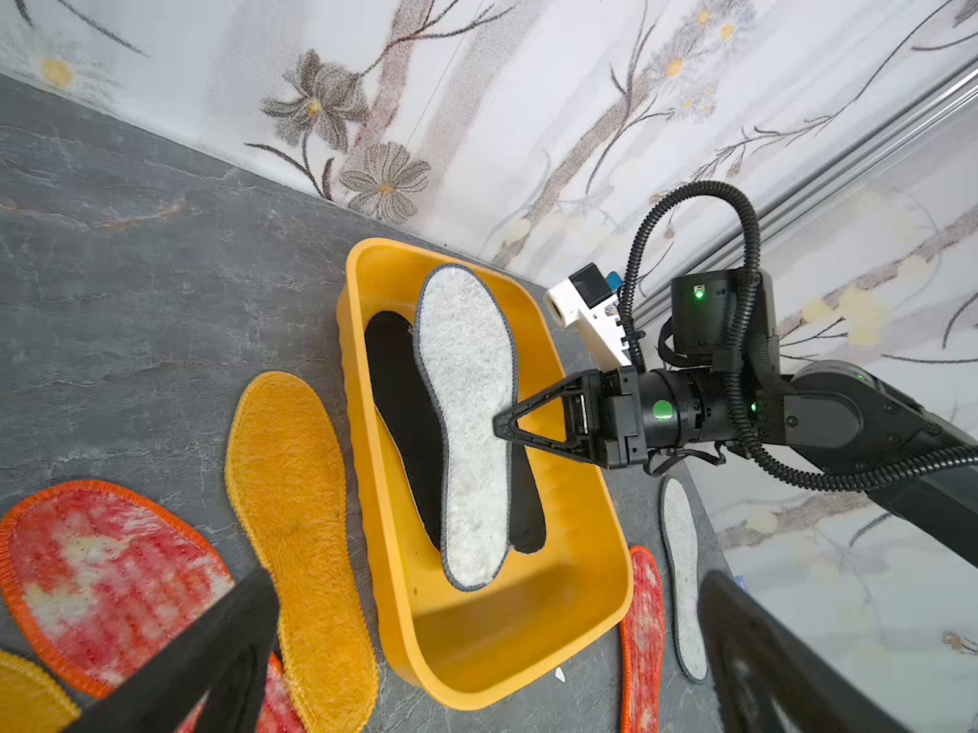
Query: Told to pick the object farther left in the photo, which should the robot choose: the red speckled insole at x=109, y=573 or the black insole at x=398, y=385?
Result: the red speckled insole
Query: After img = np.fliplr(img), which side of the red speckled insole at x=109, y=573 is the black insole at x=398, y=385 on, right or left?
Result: left
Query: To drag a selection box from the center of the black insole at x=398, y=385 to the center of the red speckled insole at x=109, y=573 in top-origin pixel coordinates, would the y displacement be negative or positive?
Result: positive
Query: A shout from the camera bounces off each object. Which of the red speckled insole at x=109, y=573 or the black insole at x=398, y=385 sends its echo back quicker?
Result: the red speckled insole
